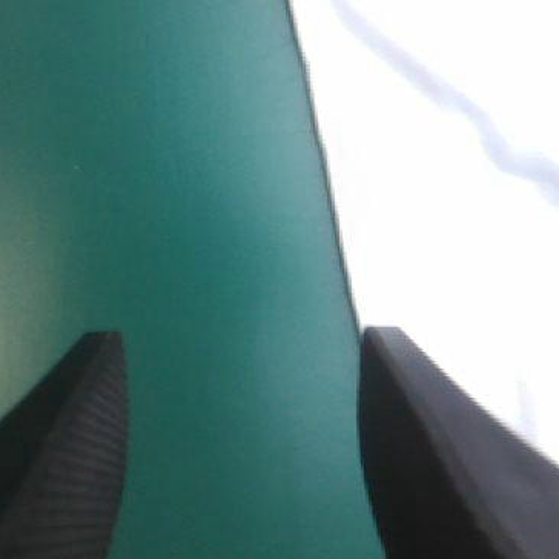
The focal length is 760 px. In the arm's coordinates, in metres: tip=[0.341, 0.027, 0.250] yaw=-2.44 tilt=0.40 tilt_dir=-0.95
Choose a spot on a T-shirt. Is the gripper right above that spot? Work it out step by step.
T-shirt: pixel (536, 143)
Going straight down, the gripper lands at: (229, 279)
Error right in the picture ≈ 0.119 m
Error up in the picture ≈ 0.049 m
Picture right, in the arm's axes = (cos(yaw), sin(yaw)) = (cos(-2.44), sin(-2.44)) = (-0.764, -0.645)
Picture up, in the arm's axes = (-sin(yaw), cos(yaw)) = (0.645, -0.764)
Move = error right × picture right + error up × picture up = 0.119 × (-0.764, -0.645) + 0.049 × (0.645, -0.764) = (-0.059, -0.114) m
New position = tip + move = (0.341, 0.027) + (-0.059, -0.114) = (0.282, -0.087) m
Distance to move = √((-0.059)² + (-0.114)²) = 0.128 m
Lined up (within 0.02 m)? 0.128 ≥ 0.02, so no
